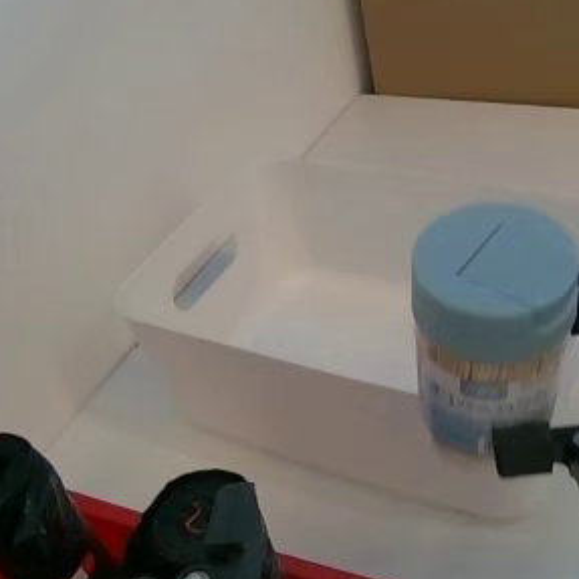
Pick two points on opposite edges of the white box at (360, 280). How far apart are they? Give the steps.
Actual size ≈ 21.6 cm
Opposite edges: (312, 464), (390, 171)
Size in pixels = √((390 - 312)² + (464 - 171)²) = 303 px
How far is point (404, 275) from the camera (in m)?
0.638
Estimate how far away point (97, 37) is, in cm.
57.7
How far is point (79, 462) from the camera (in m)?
0.568
